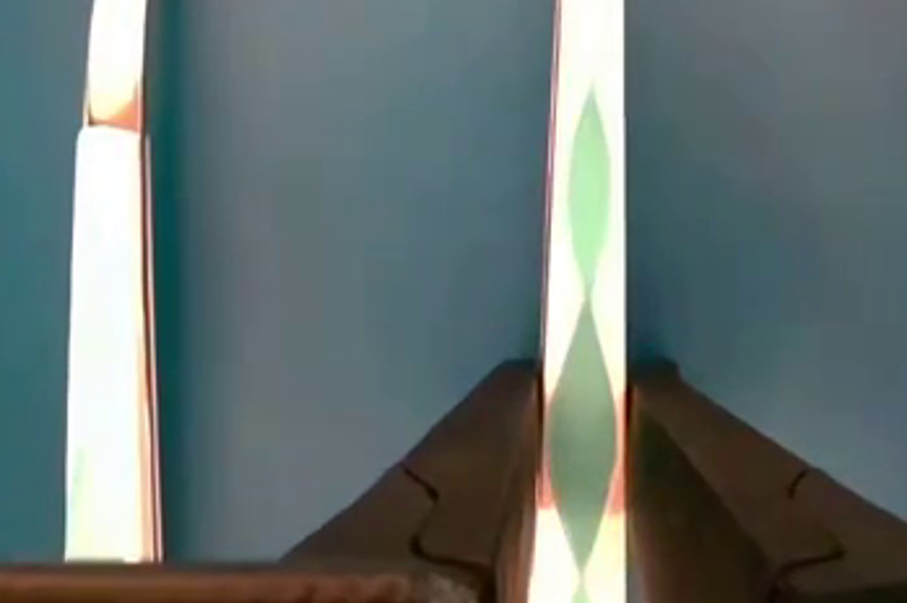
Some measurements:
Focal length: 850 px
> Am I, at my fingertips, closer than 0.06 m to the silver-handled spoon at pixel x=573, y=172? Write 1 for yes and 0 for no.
1
